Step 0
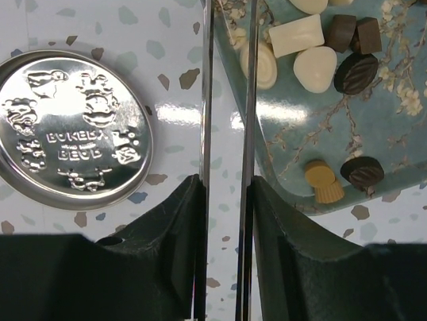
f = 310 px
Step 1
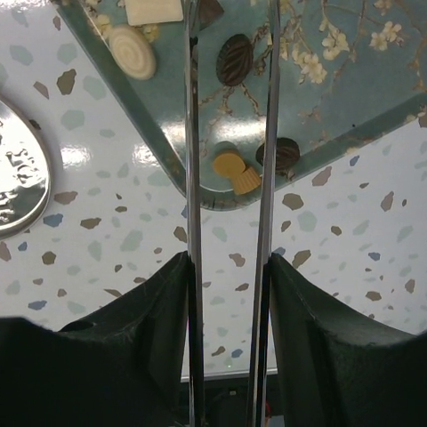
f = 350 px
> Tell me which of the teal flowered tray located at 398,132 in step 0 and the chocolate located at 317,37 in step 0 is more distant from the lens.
teal flowered tray
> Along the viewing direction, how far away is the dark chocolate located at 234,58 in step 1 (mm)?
245
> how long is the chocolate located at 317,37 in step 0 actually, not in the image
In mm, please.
36
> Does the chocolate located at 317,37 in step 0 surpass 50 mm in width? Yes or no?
no
